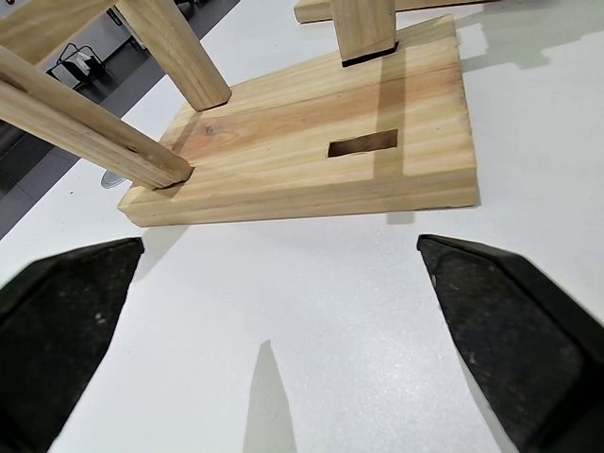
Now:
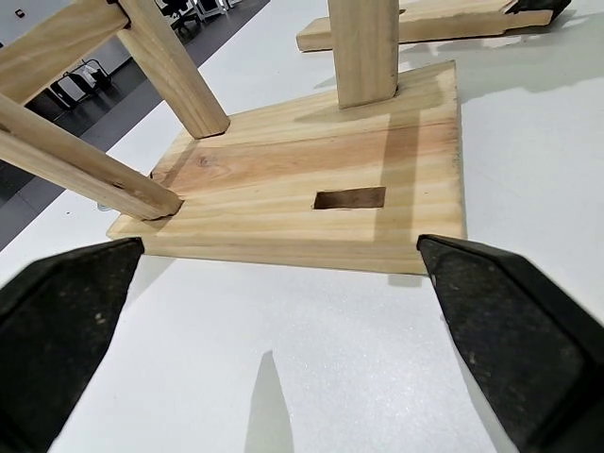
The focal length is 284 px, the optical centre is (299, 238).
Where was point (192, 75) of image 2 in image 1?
[192, 44]
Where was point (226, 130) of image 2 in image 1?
[228, 100]
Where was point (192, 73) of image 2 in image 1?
[193, 41]
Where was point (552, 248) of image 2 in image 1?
[541, 193]
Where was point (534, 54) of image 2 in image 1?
[529, 16]
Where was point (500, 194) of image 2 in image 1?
[494, 148]
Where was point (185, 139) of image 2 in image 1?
[187, 112]
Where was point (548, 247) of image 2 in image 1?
[537, 193]
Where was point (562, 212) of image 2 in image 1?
[552, 161]
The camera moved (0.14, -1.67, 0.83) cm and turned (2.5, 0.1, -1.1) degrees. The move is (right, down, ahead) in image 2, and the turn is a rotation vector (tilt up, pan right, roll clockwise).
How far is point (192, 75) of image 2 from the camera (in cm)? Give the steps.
Same point in image 1: (192, 44)
Lens distortion: small
With the camera's turn undone = (192, 44) rotated by (-2.5, -0.1, 1.1) degrees = (198, 60)
Disparity in y = 60 - 75 = -15 px
Pixels from centre = 60 - 238 = -178 px
Depth = (focal length * move down - pixels from centre * move ahead) / disparity = (284 * (-1.67) - (-178) * 0.83) / (-15) = (-474.28 - (-147.74)) / (-15) = -326.54 / (-15) = 21.8 cm
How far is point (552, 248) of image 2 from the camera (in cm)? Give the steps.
Same point in image 1: (541, 193)
Lens distortion: small
With the camera's turn undone = (541, 193) rotated by (-2.5, -0.1, 1.1) degrees = (539, 210)
Disparity in y = 210 - 248 = -38 px
Pixels from centre = 210 - 238 = -28 px
Depth = (focal length * move down - pixels from centre * move ahead) / disparity = (284 * (-1.67) - (-28) * 0.83) / (-38) = (-474.28 - (-23.24)) / (-38) = -451.04 / (-38) = 11.9 cm
